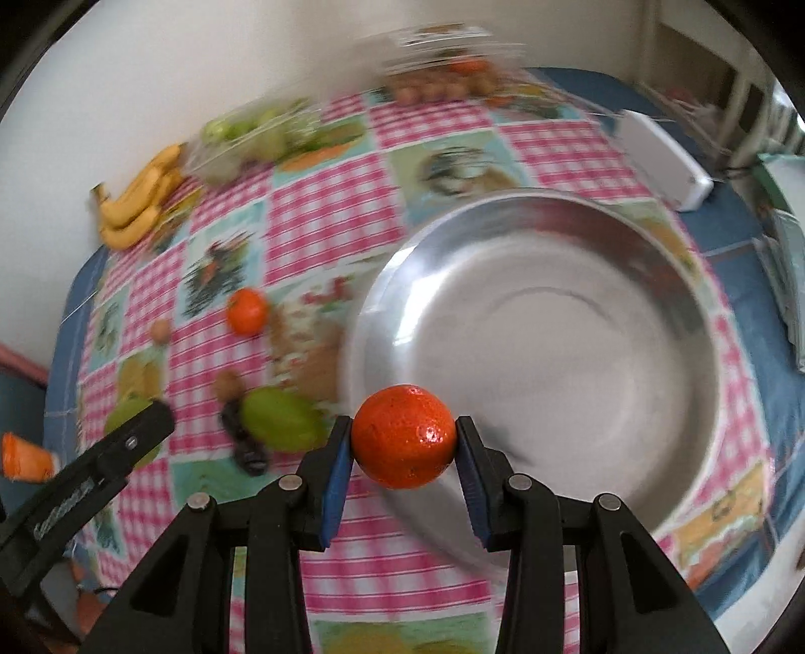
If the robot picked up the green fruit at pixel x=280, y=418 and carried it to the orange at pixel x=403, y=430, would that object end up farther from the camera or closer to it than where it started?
Closer.
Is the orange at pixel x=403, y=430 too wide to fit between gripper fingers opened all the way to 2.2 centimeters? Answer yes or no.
Yes.
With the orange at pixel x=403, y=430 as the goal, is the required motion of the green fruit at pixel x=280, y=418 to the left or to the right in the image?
Right.
